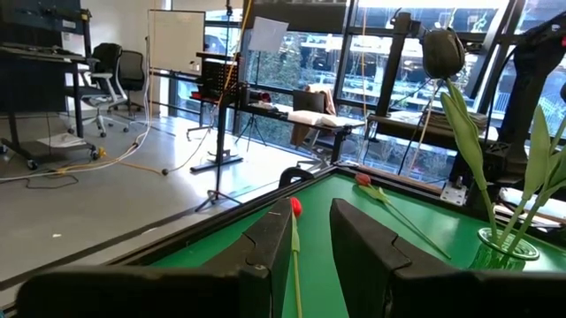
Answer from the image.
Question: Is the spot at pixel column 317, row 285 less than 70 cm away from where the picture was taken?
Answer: Yes.

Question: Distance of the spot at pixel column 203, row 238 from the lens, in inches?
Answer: 16.9 in.

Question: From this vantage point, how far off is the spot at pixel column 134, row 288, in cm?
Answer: 3.4 cm.

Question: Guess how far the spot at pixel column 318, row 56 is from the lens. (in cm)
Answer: 343.1 cm.

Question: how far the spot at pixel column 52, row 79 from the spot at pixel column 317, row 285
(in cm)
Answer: 378.1 cm.

